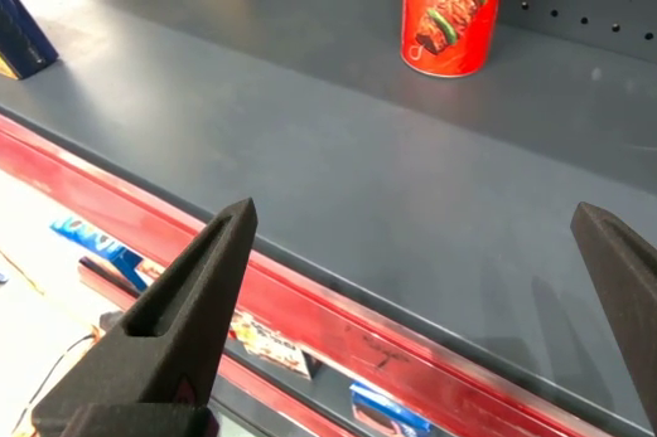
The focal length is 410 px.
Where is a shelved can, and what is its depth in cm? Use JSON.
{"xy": [447, 29], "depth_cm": 28.8}
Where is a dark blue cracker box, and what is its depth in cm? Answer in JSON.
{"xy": [20, 52], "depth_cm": 29.3}
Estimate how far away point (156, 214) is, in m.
0.246
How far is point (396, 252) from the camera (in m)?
0.223
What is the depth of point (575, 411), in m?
0.178
